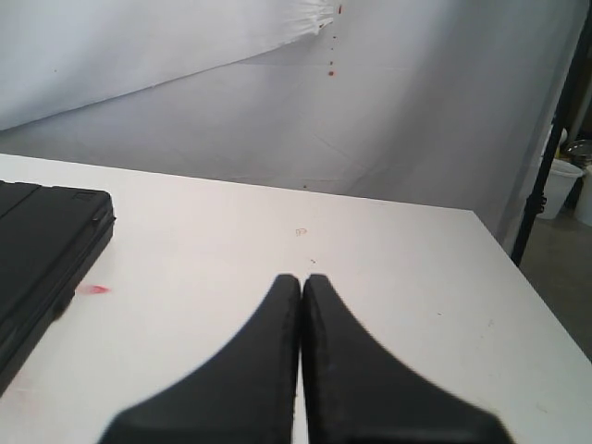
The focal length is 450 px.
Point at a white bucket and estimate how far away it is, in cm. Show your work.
Location: (564, 173)
Edge pixels: (551, 218), (569, 163)
Apparent size = sqrt((569 - 551)^2 + (218 - 163)^2) = 58 px
True size ≈ 31.7 cm
Depth = focal length * true size / apparent size = 450 * 31.7 / 58 = 245.9 cm
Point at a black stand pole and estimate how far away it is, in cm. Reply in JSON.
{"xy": [535, 203], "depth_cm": 98.9}
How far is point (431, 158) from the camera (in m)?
1.009
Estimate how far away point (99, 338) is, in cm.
38.4
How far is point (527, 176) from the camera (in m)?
1.026
